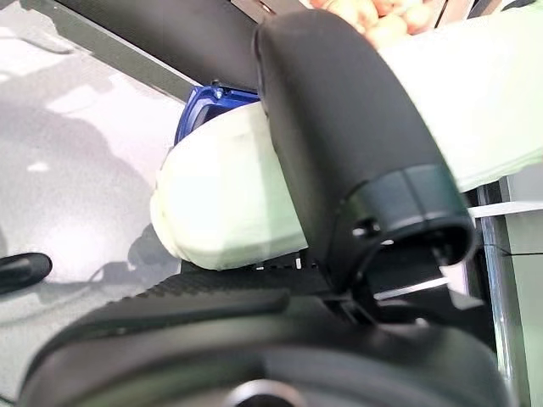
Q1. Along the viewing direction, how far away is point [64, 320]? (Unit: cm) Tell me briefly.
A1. Close to 55.3 cm.

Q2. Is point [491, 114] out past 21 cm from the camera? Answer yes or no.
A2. No.

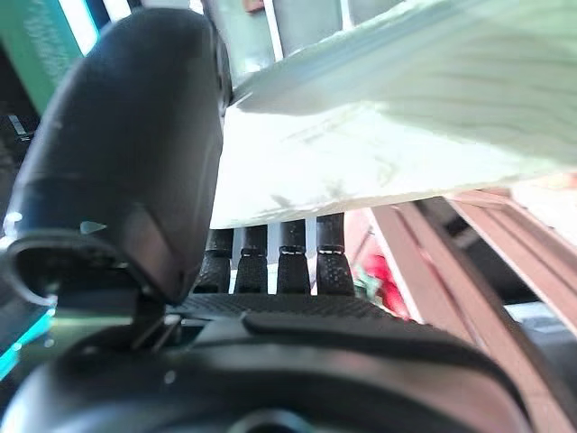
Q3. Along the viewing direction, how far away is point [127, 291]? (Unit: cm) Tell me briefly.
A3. Close to 5.0 cm.

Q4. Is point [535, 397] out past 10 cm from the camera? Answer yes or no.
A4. Yes.

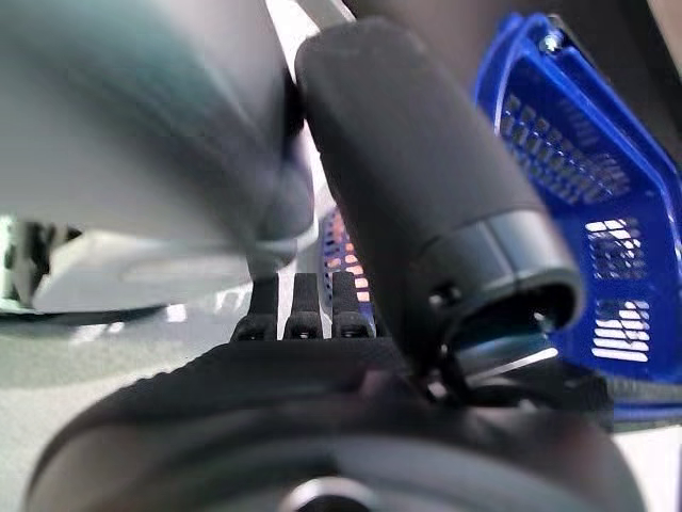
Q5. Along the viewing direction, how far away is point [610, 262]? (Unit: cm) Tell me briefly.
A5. Close to 48.7 cm.

